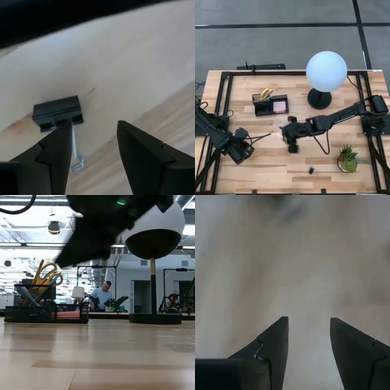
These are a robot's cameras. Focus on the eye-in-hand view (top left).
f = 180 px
### Distance of the black binder clip seen at 58,112 from the gripper fingertips? I need it in m. Answer in a sentence.
Measured at the fingertips, my distance to the black binder clip seen at 58,112 is 0.028 m.

